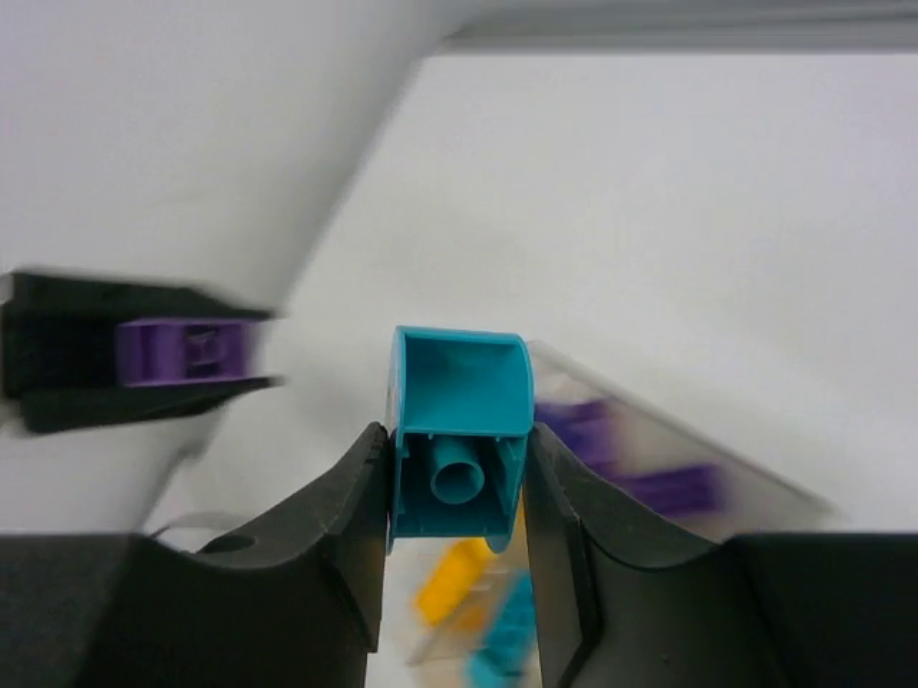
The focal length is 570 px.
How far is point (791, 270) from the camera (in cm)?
37.2
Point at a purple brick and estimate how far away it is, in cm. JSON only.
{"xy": [177, 350], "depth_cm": 31.1}
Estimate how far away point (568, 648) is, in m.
0.081
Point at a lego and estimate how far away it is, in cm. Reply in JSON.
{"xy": [461, 404], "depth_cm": 13.0}
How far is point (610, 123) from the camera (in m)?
0.515
